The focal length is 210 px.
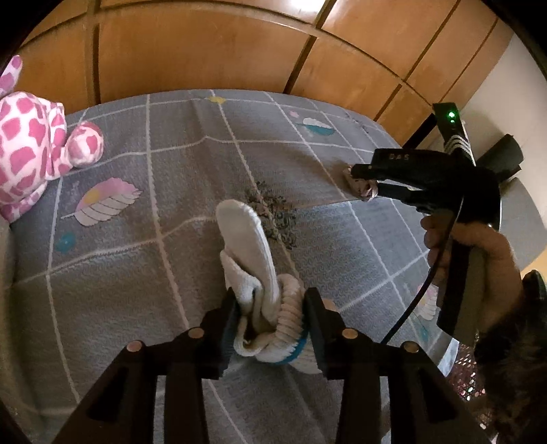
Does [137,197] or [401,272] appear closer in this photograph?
[137,197]

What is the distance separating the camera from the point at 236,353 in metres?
0.121

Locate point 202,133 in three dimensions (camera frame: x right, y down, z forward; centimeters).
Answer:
(-8.3, -12.6, 22.1)

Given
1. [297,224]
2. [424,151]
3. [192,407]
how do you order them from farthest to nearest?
[297,224], [424,151], [192,407]

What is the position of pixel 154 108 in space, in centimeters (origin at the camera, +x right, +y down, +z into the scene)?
(-16.3, -18.0, 21.7)

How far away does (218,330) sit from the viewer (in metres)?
0.081

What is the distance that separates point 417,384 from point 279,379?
3.82 inches

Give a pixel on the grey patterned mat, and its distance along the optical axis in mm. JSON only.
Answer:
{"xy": [137, 273], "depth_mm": 124}

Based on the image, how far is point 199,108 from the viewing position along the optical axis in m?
0.245

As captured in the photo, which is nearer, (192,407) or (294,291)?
(192,407)

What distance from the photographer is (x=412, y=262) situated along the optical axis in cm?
23.6

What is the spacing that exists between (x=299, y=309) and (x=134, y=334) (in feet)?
0.348

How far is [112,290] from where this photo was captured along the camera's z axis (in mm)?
111

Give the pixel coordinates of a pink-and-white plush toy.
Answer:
[31, 147]

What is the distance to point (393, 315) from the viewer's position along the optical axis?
179 millimetres

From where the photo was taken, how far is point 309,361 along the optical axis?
106mm

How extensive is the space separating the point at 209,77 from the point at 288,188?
274 millimetres

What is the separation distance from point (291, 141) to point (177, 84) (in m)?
0.231

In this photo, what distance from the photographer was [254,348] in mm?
103

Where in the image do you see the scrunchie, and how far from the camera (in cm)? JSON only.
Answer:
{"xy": [359, 186], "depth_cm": 25.0}
